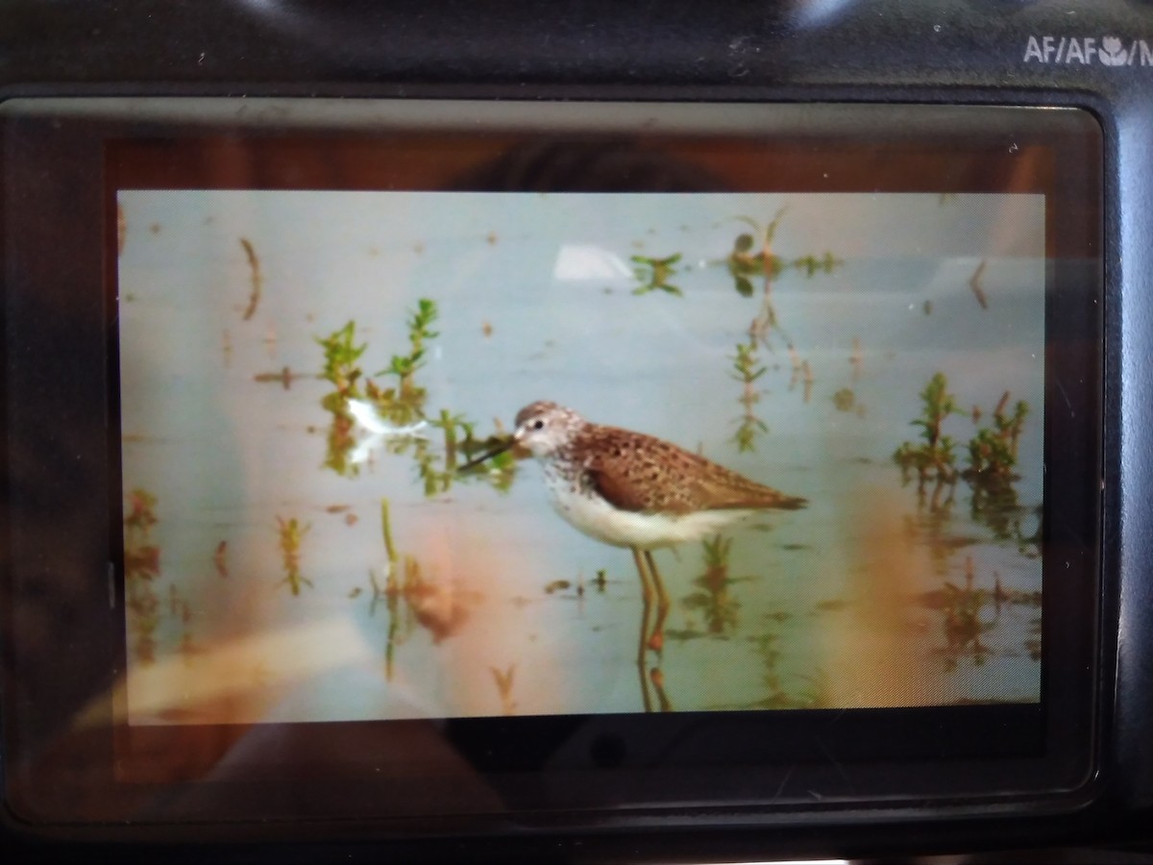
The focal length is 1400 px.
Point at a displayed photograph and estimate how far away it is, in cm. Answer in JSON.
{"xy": [575, 452], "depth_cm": 9.5}
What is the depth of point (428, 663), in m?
0.095
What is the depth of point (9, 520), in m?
0.093
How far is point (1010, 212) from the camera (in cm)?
9.7
